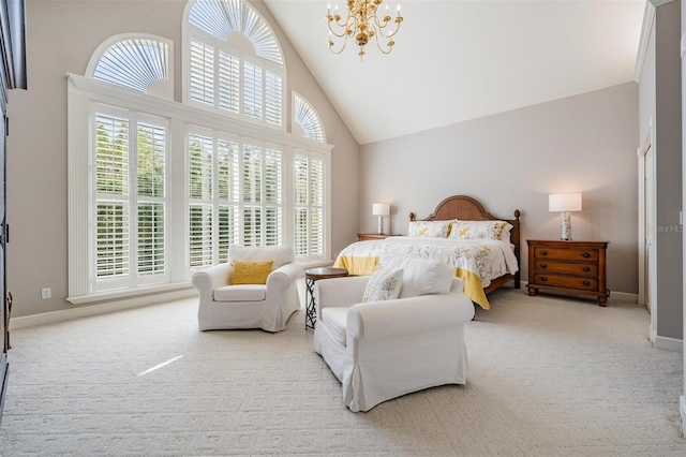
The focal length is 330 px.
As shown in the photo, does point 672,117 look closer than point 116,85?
Yes

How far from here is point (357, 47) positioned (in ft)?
18.0

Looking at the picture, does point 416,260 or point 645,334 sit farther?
point 645,334

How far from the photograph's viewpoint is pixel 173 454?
1.54 metres

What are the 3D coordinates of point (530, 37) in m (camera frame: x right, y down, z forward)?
(2.41, -2.47, 4.27)

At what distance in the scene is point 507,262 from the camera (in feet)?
15.0

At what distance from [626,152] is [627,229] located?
1.01 meters

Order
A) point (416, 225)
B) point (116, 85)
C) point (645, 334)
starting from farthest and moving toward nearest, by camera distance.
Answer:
point (416, 225), point (116, 85), point (645, 334)

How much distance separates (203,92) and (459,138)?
4335 millimetres

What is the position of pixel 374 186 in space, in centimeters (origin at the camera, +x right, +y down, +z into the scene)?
(70, -94, 738)

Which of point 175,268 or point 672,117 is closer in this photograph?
point 672,117

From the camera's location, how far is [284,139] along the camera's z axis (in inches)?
233

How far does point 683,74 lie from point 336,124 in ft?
19.2

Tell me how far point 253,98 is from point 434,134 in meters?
3.38

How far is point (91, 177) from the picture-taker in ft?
12.6

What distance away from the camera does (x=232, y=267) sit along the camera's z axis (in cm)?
372

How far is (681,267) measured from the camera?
2695 mm

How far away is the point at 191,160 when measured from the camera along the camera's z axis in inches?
187

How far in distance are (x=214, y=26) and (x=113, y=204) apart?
10.0 ft

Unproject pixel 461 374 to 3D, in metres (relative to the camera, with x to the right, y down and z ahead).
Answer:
(0.77, 0.96, 2.16)

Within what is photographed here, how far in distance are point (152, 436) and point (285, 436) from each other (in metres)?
0.67

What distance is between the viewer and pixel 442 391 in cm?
210

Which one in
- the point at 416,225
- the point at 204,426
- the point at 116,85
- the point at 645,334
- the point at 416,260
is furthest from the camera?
the point at 416,225
